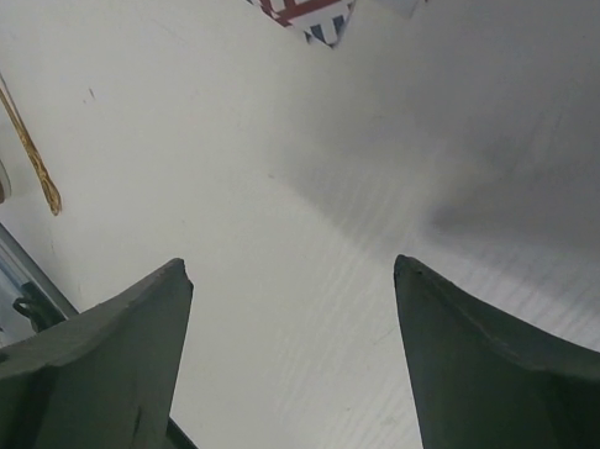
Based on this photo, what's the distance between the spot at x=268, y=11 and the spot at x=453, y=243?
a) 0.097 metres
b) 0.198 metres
a
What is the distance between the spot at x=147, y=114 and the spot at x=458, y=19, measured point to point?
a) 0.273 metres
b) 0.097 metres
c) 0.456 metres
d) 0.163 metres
d
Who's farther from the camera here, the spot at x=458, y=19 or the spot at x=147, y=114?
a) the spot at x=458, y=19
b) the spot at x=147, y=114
b
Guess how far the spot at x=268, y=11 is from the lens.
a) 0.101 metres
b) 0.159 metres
b
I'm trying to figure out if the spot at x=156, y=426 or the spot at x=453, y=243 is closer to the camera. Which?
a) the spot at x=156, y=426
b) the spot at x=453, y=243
a
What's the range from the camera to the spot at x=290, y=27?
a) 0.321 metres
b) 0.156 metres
b
